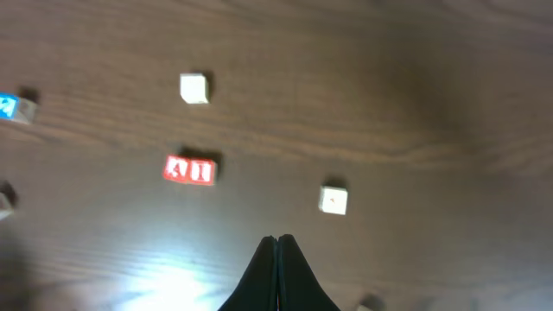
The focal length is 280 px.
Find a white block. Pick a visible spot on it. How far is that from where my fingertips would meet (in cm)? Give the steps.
Where the fingertips would meet: at (273, 257), depth ≈ 9.5 cm
White block: at (333, 204), depth ≈ 37.0 cm
Ahead = object depth − fingertip depth = 37.0 − 9.5 = 27.5 cm
Right of the fingertips ≈ 7.8 cm
Down from the fingertips ≈ 3.1 cm
Distance = √(ahead² + right² + down²) = √(27.5² + 7.8² + 3.1²) = 28.8 cm
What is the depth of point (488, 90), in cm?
42.6
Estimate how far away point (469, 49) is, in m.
0.43
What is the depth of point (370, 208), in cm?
40.1
